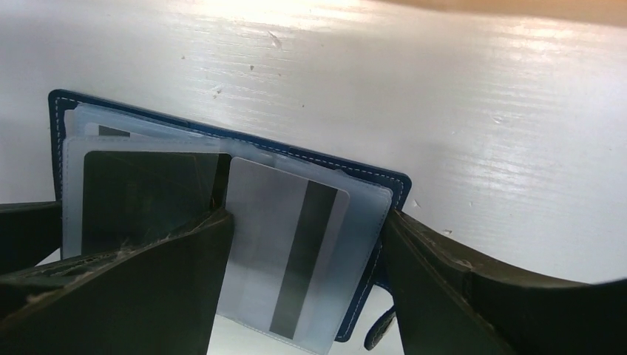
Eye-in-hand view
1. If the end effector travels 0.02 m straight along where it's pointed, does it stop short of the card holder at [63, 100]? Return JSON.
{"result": true}
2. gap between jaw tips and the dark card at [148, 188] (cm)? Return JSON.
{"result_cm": 6.9}
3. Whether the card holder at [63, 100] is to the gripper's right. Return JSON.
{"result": false}
